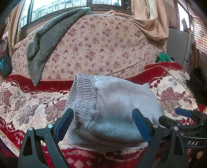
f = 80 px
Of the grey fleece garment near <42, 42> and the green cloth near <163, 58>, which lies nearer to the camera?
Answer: grey fleece garment
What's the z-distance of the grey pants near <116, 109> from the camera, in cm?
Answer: 16.6
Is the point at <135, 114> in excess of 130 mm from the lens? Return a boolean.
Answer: False
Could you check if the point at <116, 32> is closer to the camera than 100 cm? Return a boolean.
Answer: True
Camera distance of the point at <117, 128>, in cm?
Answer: 13.4
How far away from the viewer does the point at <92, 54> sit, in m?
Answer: 0.501
